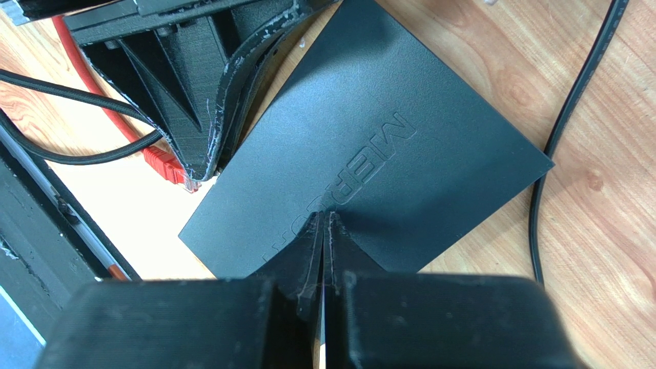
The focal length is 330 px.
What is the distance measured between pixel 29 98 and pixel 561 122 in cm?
33.9

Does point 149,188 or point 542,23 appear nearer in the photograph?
point 542,23

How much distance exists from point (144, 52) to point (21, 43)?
187 millimetres

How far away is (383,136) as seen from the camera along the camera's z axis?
13.4 cm

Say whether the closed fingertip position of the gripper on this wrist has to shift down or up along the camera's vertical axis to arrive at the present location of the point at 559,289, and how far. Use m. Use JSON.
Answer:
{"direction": "down", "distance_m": 0.031}

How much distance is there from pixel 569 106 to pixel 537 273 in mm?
74

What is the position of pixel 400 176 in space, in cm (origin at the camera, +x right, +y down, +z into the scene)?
(3.1, -0.3, 13.6)

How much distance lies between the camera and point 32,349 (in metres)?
0.32

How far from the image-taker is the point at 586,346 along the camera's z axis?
0.15 meters

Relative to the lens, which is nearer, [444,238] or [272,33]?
[272,33]

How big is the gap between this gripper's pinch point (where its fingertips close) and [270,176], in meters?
0.03

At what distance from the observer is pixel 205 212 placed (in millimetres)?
177

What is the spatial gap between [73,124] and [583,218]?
311 mm

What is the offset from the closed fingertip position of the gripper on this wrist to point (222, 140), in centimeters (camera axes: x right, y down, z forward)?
(-4.7, -3.8, 0.6)

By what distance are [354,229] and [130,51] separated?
114mm

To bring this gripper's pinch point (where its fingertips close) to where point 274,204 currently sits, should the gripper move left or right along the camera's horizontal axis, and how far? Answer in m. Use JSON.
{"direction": "left", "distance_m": 0.023}

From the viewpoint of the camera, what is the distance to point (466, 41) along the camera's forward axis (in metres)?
0.14

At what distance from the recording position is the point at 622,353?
14.6cm

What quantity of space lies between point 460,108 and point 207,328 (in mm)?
116

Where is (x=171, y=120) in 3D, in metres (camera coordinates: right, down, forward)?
(-0.073, -0.030, 0.157)

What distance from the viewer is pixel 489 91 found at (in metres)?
0.14

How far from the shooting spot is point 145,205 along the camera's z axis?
229 mm

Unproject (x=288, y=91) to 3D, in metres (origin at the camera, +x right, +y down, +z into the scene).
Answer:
(-0.015, -0.040, 0.143)

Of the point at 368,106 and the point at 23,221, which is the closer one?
the point at 368,106

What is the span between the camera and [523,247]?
150 mm

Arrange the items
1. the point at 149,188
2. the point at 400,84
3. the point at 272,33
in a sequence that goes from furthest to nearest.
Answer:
the point at 149,188 → the point at 400,84 → the point at 272,33

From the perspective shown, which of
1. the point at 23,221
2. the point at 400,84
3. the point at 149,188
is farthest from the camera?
the point at 23,221
